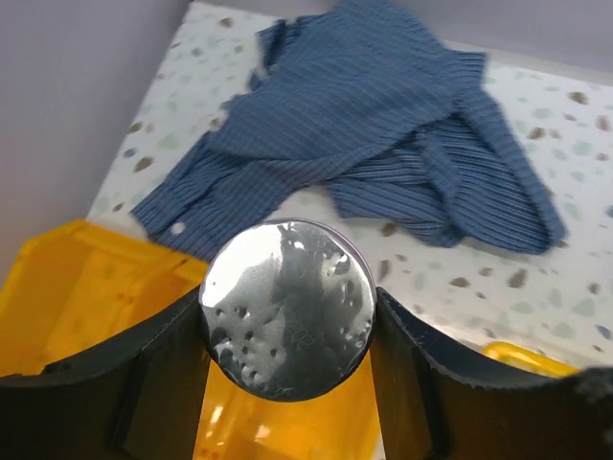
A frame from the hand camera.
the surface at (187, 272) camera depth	36.9 centimetres.
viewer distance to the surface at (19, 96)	36.0 centimetres.
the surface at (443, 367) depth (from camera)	7.2 centimetres.
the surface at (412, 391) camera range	8.5 centimetres.
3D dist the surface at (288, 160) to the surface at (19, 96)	26.9 centimetres.
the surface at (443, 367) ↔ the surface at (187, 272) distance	33.2 centimetres.
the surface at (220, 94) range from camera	47.0 centimetres.
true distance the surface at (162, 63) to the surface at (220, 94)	10.7 centimetres.
